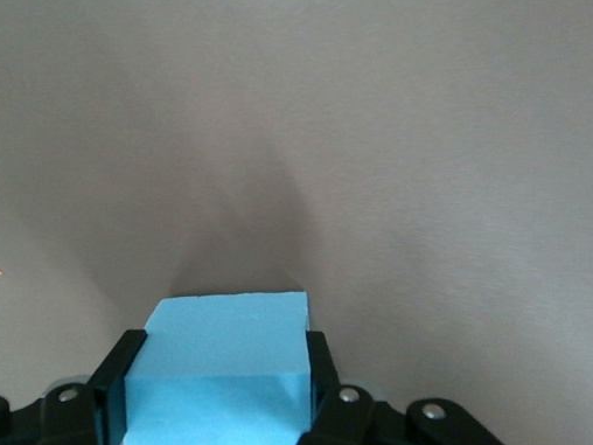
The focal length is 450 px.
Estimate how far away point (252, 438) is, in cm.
13.0
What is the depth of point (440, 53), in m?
0.160
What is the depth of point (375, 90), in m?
0.165
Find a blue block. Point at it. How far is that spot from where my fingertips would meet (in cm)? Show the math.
Where the fingertips would meet: at (222, 370), depth ≈ 16.4 cm
Blue block: at (217, 380), depth ≈ 12.9 cm
Forward = object depth - fingertip depth = 12.9 - 16.4 = -3.5 cm
Right of the fingertips ≈ 0.1 cm
Down from the fingertips ≈ -1.0 cm
Straight-line distance = √(forward² + right² + down²) = √((-3.5)² + 0.1² + (-1.0)²) = 3.6 cm
